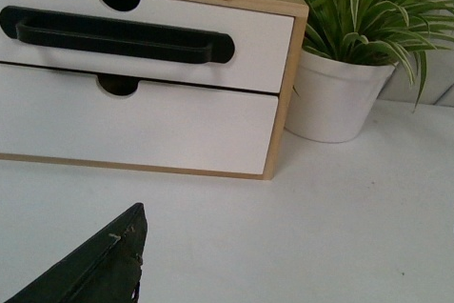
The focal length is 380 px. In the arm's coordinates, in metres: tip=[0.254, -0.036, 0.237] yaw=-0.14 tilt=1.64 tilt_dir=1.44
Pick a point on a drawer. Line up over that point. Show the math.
Drawer: at (254, 37)
Where the gripper would land: below the image
Offset right in the image ≈ -0.014 m
Offset up in the image ≈ 0.283 m
Image right, in the arm's axes = (cos(yaw), sin(yaw)) = (cos(-0.14), sin(-0.14)) = (0.990, -0.140)
Image up, in the arm's axes = (-sin(yaw), cos(yaw)) = (0.140, 0.990)
Move = offset right * image right + offset up * image up = -0.014 * (0.990, -0.140) + 0.283 * (0.140, 0.990) = (0.026, 0.282) m
New position = tip + move = (0.254, -0.036) + (0.026, 0.282) = (0.280, 0.246) m
Length of the move = sqrt(0.026^2 + 0.282^2) = 0.283 m
Lined up already (within 0.02 m)? 0.283 >= 0.02, so no
